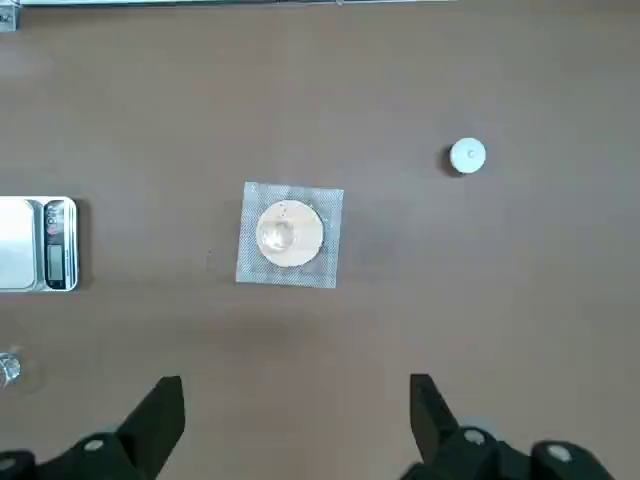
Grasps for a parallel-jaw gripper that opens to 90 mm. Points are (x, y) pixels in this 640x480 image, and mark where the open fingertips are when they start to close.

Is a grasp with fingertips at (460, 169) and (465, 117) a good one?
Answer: No

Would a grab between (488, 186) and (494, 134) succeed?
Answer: No

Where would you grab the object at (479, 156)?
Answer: [[452, 137], [474, 178]]

